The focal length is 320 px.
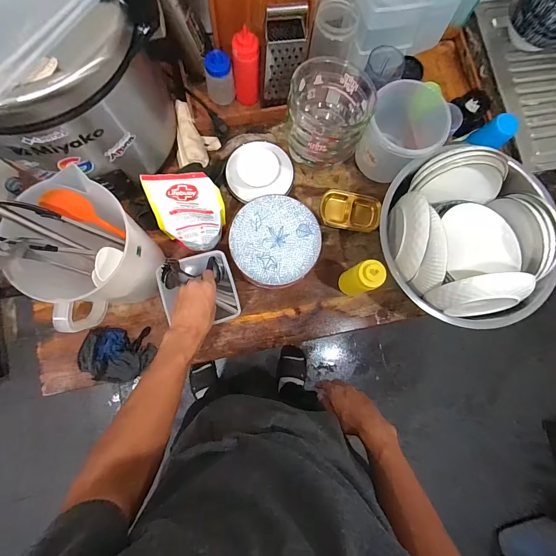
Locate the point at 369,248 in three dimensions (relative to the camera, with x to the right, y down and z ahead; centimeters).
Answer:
(22.2, -7.2, 77.8)

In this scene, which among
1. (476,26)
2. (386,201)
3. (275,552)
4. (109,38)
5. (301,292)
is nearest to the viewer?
(275,552)

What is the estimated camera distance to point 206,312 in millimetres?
554

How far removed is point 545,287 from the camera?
0.65 metres

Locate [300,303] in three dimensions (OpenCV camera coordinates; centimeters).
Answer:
(5.5, 6.0, 76.6)

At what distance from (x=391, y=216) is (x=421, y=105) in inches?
9.95

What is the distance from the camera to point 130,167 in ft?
2.21

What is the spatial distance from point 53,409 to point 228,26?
1640mm

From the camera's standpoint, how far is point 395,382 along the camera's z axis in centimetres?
145.6

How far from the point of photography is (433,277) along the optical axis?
62.2 cm

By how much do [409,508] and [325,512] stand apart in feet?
0.69

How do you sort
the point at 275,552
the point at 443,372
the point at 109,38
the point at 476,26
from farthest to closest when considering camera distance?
the point at 443,372, the point at 476,26, the point at 109,38, the point at 275,552

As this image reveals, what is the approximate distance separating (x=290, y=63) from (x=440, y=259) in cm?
51.5

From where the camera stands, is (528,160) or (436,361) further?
(436,361)

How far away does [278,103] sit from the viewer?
0.80m

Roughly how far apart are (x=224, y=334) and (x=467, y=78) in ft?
2.98

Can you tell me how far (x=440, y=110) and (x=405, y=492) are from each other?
2.349ft

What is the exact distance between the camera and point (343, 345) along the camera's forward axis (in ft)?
4.88

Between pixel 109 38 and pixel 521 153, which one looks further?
pixel 521 153

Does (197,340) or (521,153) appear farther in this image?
(521,153)

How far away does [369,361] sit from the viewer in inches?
58.43

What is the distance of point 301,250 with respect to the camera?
0.72 metres

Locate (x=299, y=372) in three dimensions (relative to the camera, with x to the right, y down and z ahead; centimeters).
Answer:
(9.7, 42.1, 143.9)
